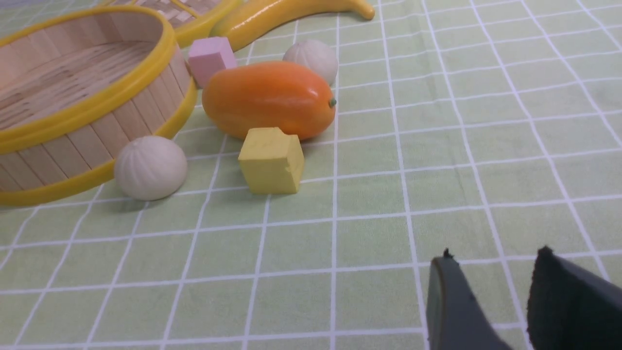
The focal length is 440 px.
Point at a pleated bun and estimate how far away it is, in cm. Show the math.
Position in the image: (151, 167)
Edges: (151, 135), (151, 200)
Span in pixels = 200 - 135 = 65 px
Physical span ≈ 4.8 cm
Depth = focal length · physical span / span in pixels = 440 · 4.8 / 65 = 32.5 cm
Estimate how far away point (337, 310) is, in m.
0.237
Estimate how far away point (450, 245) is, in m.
0.250
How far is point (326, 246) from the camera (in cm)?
26.9
